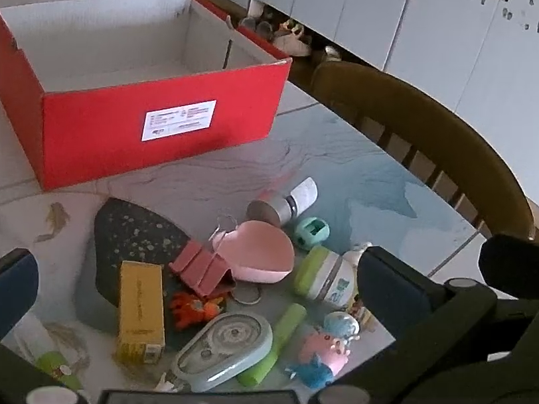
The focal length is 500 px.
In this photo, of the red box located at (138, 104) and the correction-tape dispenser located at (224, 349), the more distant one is the red box.
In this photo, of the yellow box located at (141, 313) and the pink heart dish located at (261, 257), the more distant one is the pink heart dish.
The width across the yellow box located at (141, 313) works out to 3.1 centimetres.
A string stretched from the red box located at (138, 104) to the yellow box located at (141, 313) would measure 18.8 centimetres.
